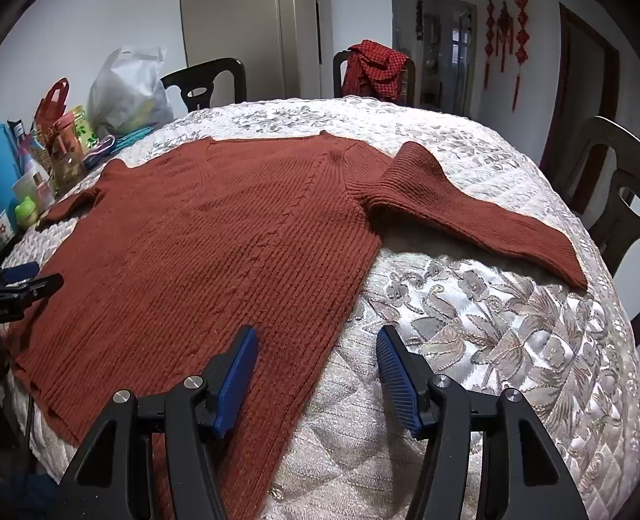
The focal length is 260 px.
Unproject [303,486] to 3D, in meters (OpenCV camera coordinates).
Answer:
(-0.006, 0.091, 0.074)

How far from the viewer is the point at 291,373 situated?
0.105 m

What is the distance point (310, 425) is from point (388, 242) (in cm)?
12.6

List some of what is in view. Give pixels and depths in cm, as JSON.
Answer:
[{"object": "quilt", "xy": [485, 321], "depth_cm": 12.6}]

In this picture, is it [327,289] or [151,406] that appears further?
[327,289]

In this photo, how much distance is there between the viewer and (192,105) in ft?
2.530

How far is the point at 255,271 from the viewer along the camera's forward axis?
149 millimetres

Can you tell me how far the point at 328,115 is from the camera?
1.456ft

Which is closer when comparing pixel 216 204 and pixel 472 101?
pixel 216 204

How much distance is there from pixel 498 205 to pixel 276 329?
22.7cm

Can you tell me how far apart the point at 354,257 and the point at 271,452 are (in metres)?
0.114

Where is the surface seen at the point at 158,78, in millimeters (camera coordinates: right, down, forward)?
(-573, -662, 617)

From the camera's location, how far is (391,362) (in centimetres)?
9.4

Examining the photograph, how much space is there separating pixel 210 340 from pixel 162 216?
14.6 centimetres

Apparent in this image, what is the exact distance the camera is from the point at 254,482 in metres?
0.070

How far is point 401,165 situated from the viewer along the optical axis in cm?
19.2

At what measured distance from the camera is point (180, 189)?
0.238 m

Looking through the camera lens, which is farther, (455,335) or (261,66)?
(261,66)
